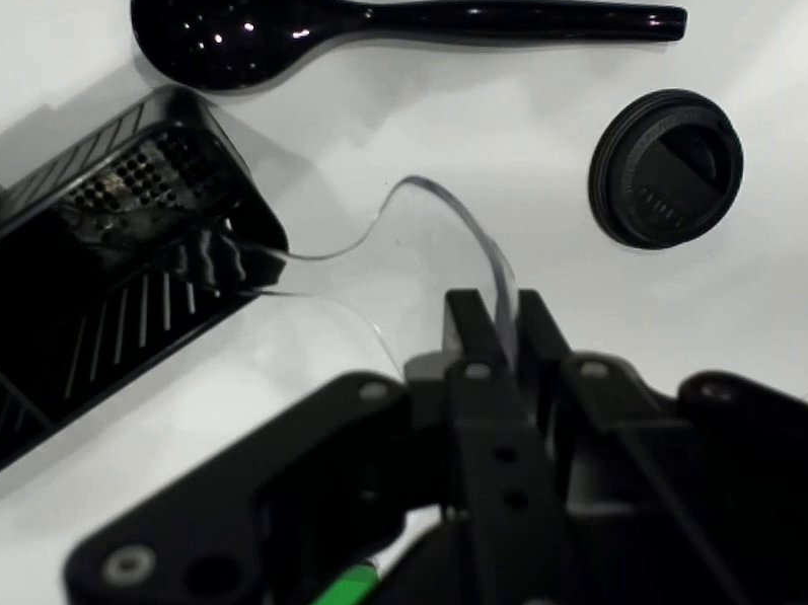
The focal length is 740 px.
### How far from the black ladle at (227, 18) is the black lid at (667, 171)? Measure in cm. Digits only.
21.8

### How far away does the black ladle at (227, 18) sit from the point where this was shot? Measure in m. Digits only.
0.290

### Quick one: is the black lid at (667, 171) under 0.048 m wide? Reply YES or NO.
NO

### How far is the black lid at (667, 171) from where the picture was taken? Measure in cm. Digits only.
35.9

